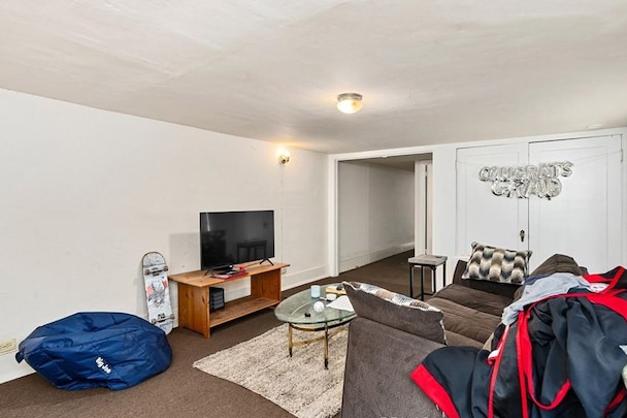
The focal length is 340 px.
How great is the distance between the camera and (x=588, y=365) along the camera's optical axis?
41.1 inches

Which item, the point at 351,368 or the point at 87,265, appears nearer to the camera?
the point at 351,368

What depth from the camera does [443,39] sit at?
177 centimetres

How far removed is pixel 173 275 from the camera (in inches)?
147

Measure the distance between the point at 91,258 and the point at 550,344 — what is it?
11.2ft

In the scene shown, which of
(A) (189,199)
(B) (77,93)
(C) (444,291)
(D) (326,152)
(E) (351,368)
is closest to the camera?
(E) (351,368)

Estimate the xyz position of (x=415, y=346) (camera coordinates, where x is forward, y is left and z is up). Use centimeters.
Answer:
(165, -50, -67)

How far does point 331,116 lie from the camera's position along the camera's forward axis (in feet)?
10.8

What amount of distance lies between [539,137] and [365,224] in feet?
11.9

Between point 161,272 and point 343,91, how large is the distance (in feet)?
8.43

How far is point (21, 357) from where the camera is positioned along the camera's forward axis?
2411 mm

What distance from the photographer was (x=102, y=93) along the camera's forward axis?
2.65 m

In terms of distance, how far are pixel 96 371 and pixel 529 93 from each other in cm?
388

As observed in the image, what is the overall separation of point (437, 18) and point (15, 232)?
3.28m

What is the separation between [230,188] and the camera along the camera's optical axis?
14.3 feet

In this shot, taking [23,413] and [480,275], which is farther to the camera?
[480,275]

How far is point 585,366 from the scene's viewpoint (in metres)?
1.05

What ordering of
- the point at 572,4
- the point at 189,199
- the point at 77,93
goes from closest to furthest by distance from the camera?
1. the point at 572,4
2. the point at 77,93
3. the point at 189,199

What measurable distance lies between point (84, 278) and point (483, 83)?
3.65m

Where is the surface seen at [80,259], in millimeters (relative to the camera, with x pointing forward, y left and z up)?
(2997, 2072, -451)

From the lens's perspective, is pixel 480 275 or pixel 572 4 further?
pixel 480 275

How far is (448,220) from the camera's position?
16.1ft

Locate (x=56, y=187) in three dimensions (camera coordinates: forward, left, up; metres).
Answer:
(2.86, 2.18, 0.18)
